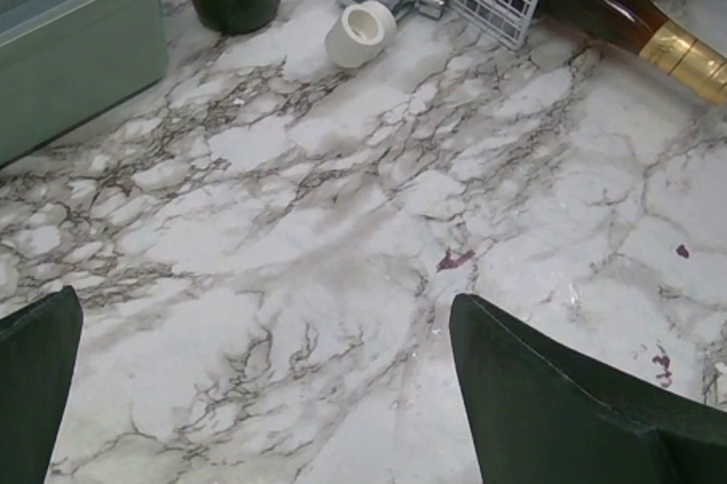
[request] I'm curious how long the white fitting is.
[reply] About 0.057 meters, I think.
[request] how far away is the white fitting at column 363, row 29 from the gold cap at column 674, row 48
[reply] Around 0.213 meters, point to point.
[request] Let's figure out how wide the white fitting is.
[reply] 0.037 meters, roughly.
